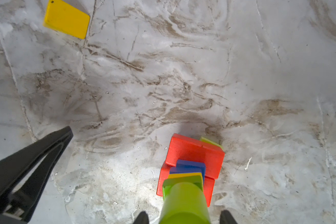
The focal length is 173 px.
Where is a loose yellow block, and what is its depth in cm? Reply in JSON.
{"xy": [66, 17], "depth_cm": 20.7}
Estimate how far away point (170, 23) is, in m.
0.221
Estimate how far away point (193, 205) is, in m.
0.094
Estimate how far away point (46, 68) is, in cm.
22.9
